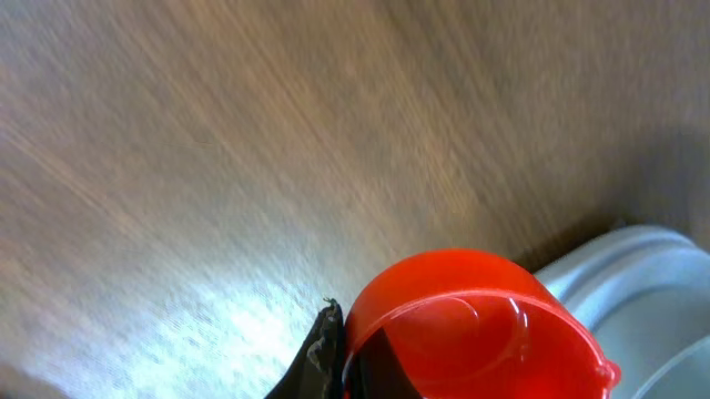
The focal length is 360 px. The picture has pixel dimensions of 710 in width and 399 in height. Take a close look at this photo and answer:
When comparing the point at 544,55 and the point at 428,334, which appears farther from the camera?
the point at 544,55

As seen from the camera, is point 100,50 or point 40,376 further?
point 40,376

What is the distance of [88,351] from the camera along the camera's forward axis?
8.21 inches

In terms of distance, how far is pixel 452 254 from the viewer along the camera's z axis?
0.309 ft

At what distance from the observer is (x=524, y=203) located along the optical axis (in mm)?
239

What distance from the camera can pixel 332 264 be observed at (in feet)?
0.731

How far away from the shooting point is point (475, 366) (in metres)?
0.110

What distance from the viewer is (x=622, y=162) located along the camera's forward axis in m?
0.246

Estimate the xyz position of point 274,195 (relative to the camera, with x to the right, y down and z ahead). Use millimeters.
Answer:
(-44, -3, 196)

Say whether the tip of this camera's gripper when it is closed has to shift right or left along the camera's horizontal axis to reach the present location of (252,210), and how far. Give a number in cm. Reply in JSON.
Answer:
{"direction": "left", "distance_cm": 5.5}

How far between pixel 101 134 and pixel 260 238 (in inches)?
3.58

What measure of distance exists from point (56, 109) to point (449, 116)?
18.9 centimetres

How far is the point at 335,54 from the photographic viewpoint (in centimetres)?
17.4

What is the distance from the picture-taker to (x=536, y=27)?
0.191 metres

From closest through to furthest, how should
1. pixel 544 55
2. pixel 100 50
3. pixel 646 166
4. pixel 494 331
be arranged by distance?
pixel 494 331 < pixel 100 50 < pixel 544 55 < pixel 646 166

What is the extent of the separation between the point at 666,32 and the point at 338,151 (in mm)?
208

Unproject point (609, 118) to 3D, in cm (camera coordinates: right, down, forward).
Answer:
(16.2, -5.3, 22.7)

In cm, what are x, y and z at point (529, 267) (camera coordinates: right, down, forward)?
(12.9, 5.0, 26.5)

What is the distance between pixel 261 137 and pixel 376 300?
124 mm

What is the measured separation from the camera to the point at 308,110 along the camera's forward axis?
0.181 metres

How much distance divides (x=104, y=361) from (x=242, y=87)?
185 millimetres

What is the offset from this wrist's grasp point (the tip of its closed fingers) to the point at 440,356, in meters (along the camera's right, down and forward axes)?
(0.027, 0.014, 0.014)

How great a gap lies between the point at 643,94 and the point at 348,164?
0.640ft

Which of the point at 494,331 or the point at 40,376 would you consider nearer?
the point at 494,331

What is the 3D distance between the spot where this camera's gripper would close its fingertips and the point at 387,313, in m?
0.021

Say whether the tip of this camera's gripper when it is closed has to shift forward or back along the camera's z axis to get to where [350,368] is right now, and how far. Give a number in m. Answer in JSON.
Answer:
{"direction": "back", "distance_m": 0.025}

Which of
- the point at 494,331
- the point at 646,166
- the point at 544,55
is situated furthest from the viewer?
the point at 646,166
